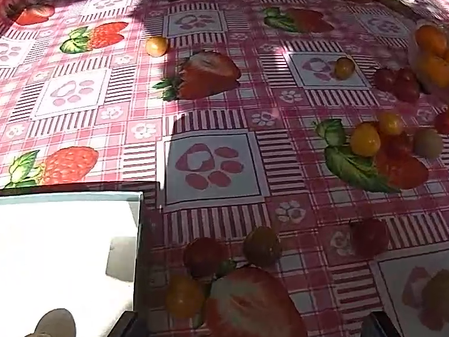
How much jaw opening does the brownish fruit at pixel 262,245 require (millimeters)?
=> 22 mm wide.
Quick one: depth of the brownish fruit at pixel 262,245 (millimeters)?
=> Somewhere near 203 mm.
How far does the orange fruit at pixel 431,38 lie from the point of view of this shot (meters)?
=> The depth is 0.314 m.
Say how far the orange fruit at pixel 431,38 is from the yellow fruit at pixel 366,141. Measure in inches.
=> Just about 7.0 in.
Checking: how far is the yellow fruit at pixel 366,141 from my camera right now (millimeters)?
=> Depth: 255 mm.
